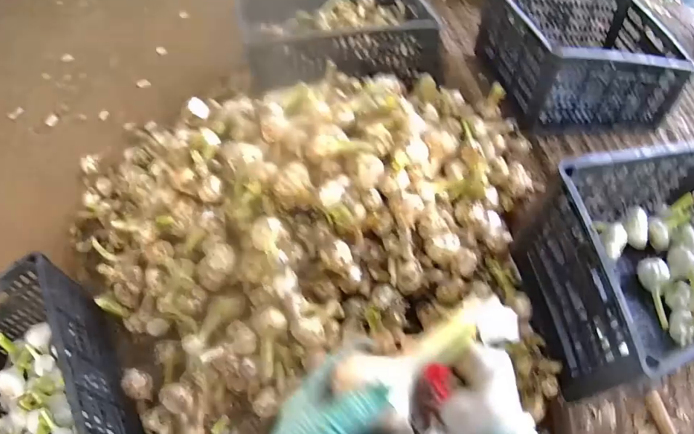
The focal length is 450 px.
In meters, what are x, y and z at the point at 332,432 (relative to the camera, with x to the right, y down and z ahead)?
(-0.007, 0.136, 0.260)

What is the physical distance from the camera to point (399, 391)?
0.313 meters

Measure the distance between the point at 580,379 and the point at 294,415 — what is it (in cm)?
49.1

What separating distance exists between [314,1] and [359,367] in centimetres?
113.3

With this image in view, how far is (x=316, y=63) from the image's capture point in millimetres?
965

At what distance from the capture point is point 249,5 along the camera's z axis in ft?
3.683

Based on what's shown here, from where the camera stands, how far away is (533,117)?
34.55 inches

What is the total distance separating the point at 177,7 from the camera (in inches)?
54.79

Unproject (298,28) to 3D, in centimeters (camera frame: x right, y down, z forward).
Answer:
(-10.3, -45.9, 101.2)

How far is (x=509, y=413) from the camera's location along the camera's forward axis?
30.0 cm

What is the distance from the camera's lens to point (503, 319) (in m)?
0.335

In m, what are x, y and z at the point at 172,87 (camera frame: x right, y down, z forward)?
(-0.480, -0.386, 1.178)

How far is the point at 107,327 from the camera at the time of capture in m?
0.804

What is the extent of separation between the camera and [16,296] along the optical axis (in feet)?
2.066
